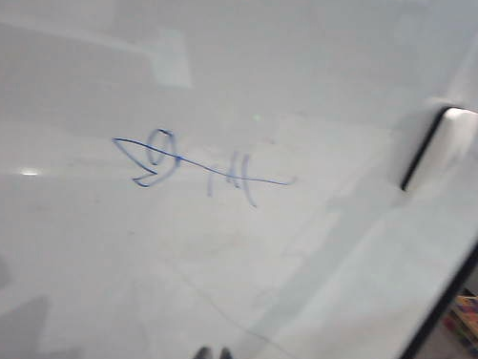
Along its longest axis, the eraser near x=441, y=141 measures twelve centimetres.
Of the eraser near x=441, y=141 and the writing near x=201, y=166, nearest the camera position is the writing.
